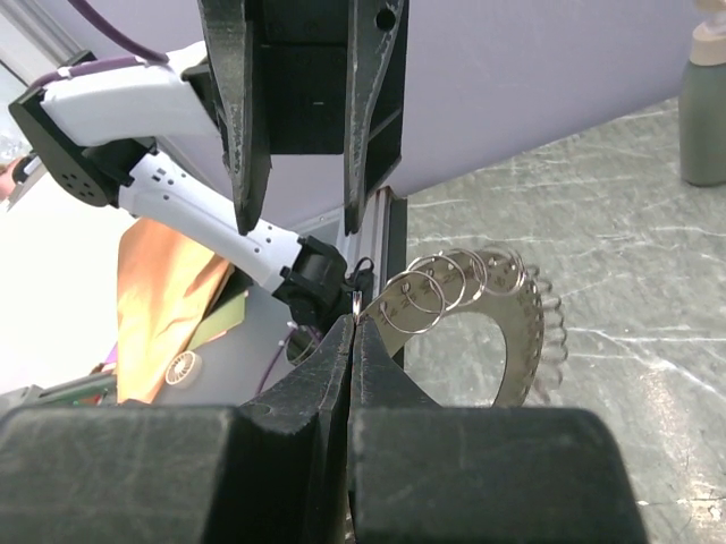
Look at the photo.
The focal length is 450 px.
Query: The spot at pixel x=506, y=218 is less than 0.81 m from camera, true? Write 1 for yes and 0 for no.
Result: 1
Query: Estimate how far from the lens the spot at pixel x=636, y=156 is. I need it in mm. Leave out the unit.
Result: 576
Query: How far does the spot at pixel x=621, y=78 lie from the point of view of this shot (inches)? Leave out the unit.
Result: 25.0
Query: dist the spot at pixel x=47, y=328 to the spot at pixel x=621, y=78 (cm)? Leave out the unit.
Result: 150.0
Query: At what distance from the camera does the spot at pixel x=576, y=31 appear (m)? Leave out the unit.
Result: 0.593
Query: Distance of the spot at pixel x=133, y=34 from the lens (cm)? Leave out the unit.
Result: 62.0
